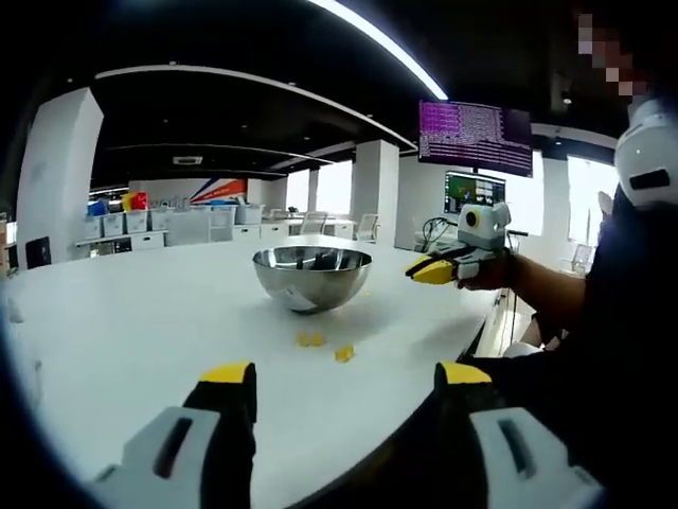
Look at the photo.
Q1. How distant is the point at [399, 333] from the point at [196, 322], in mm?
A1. about 309 millimetres

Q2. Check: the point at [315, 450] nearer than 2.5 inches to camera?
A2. nope

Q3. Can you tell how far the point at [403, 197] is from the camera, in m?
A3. about 5.096 metres

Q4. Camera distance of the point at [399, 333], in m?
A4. about 0.307 metres

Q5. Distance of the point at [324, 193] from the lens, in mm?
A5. about 5728 millimetres

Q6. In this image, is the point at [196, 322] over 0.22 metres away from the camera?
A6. yep

